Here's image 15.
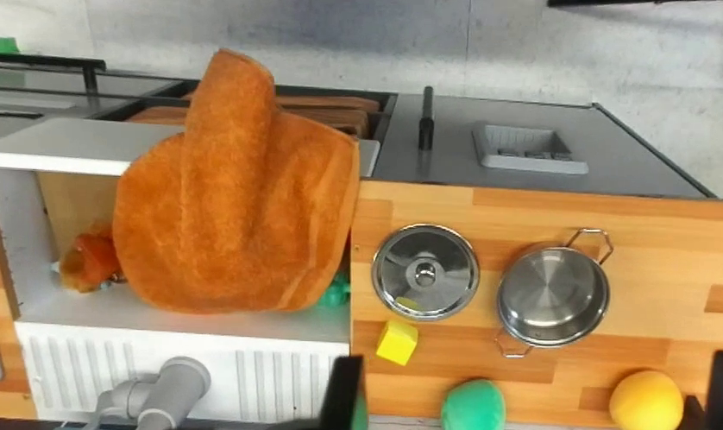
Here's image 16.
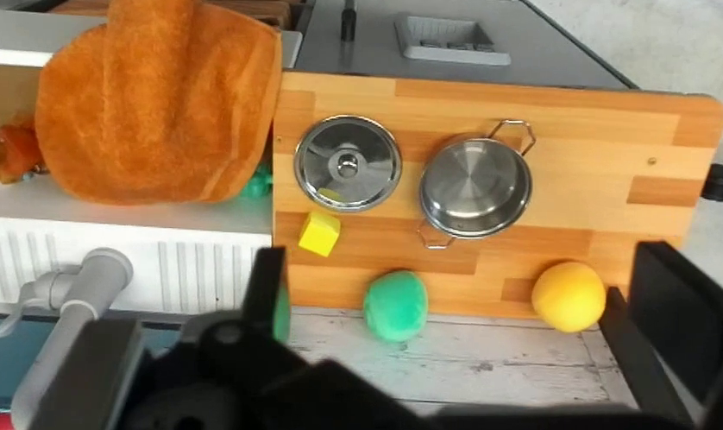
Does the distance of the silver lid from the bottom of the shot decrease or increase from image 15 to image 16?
Increase

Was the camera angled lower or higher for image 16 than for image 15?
Lower

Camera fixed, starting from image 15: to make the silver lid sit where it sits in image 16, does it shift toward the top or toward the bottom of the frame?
Toward the top

